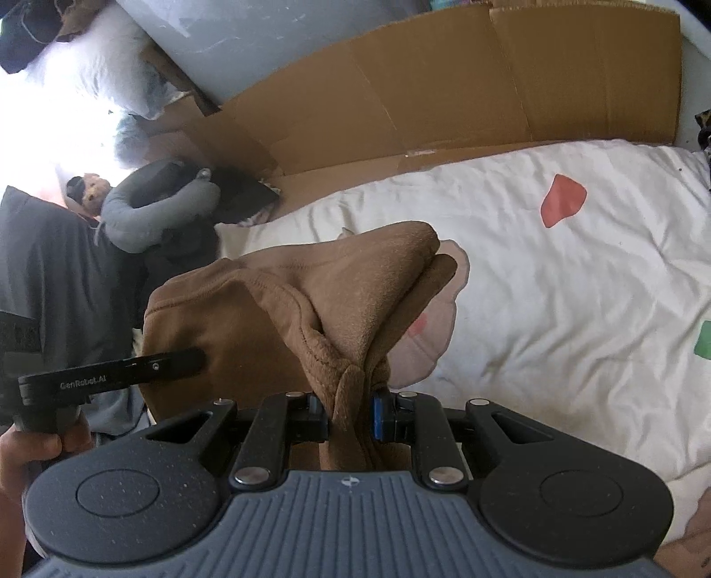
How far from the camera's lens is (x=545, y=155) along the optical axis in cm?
34.8

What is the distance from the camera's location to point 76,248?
1.719 feet

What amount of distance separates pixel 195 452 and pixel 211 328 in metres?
0.140

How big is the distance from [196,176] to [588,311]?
77.9 centimetres

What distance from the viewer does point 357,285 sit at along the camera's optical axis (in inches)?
5.13

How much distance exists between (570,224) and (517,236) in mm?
64

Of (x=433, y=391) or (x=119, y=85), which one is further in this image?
(x=119, y=85)

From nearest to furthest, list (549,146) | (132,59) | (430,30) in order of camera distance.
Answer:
(430,30) < (549,146) < (132,59)

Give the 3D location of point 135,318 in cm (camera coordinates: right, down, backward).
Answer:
(-44.6, 3.7, -57.4)

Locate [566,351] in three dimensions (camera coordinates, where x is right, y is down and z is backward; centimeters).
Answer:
(19.3, 4.7, -25.6)

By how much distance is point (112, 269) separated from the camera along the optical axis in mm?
568

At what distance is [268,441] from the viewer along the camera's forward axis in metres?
0.069

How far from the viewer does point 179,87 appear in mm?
512

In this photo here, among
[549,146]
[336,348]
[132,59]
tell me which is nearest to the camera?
[336,348]

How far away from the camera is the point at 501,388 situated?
272mm

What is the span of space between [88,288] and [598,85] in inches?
36.42

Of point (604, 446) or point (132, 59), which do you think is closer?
point (604, 446)

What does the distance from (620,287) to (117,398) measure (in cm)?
77.2

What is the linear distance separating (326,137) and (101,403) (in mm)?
647

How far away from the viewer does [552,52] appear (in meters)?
0.241

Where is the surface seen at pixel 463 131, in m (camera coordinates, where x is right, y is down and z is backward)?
(0.161, -0.248, -0.429)

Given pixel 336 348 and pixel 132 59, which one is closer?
pixel 336 348

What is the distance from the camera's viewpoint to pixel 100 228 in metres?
0.527
